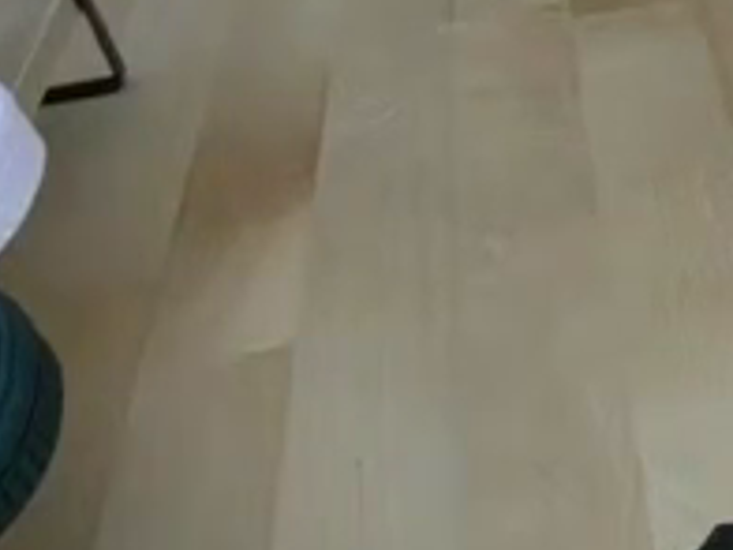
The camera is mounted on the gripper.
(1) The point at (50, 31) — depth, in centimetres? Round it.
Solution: Roughly 49 cm.
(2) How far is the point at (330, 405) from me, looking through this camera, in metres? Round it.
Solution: Roughly 0.35 m from the viewpoint.
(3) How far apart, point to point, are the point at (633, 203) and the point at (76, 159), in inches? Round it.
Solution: About 9 in, straight-line.
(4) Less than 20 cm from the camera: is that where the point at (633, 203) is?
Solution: Nope.
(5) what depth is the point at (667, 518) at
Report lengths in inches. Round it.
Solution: 11 in, roughly.
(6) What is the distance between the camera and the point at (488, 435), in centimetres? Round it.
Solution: It's about 32 cm away.
